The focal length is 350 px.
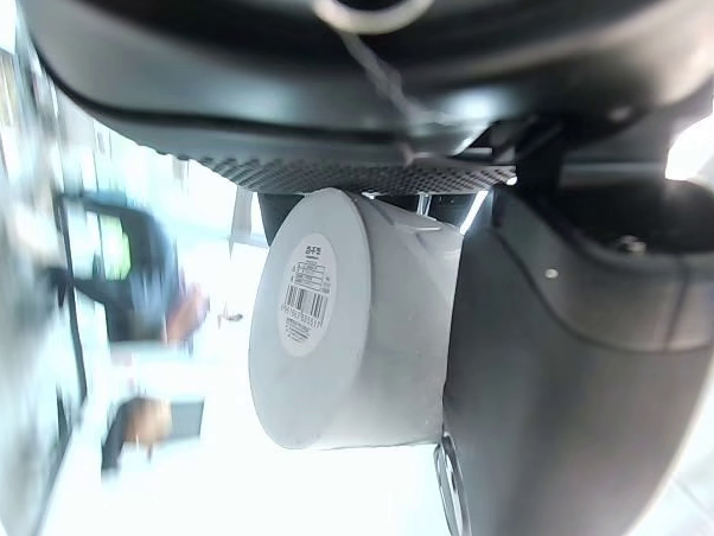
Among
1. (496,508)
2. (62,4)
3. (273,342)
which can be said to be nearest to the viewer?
(62,4)

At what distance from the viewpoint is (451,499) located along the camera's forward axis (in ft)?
0.245

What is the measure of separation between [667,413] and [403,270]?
1.86 inches

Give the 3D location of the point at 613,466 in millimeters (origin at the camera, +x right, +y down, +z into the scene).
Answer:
(37, 29, 49)

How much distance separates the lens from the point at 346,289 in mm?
76

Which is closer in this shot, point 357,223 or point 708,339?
point 708,339

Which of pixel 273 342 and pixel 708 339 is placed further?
pixel 273 342

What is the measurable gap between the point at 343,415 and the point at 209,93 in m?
0.060

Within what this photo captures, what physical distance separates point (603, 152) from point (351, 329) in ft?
0.167

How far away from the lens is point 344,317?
7.5 cm

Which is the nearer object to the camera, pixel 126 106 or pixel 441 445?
pixel 126 106

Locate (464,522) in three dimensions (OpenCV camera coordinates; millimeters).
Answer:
(22, 52, 70)

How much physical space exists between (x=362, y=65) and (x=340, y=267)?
42 millimetres

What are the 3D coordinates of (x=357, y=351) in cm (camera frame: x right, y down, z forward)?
(0.0, 1.6, 6.9)

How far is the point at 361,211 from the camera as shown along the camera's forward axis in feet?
0.258

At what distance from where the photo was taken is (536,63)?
42mm

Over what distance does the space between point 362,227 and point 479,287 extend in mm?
28

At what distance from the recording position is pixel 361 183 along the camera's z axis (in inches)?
3.48

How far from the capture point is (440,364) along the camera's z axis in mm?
74

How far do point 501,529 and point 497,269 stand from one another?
0.046 meters

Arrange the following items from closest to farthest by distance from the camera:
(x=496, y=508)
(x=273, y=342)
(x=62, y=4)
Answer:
1. (x=62, y=4)
2. (x=496, y=508)
3. (x=273, y=342)

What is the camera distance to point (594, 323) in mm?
44

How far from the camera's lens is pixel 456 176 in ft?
0.254
